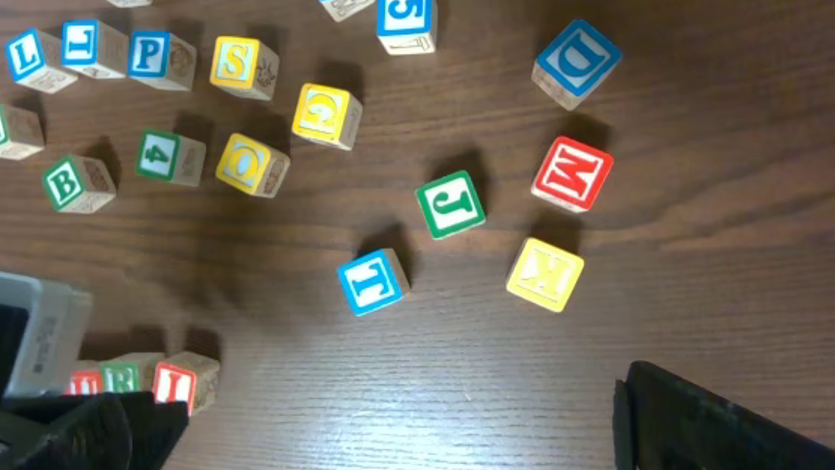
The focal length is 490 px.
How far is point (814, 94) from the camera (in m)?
0.24
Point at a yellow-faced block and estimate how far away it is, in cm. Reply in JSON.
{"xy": [548, 267], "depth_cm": 25.0}
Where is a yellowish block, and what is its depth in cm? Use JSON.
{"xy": [253, 164], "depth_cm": 29.5}
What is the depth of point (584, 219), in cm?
27.2
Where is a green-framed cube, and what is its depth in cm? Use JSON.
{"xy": [447, 198], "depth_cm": 26.4}
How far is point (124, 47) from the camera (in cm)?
35.0
